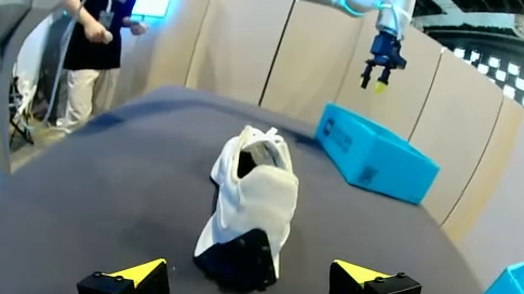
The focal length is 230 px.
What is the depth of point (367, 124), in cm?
81.3
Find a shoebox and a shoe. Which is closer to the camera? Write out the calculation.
Shoebox: pixel (376, 161), depth ≈ 49.6 cm
Shoe: pixel (243, 237), depth ≈ 17.9 cm
Compare the depths: 17.9 < 49.6
Closer: shoe
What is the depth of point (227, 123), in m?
0.648
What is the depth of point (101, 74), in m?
0.973
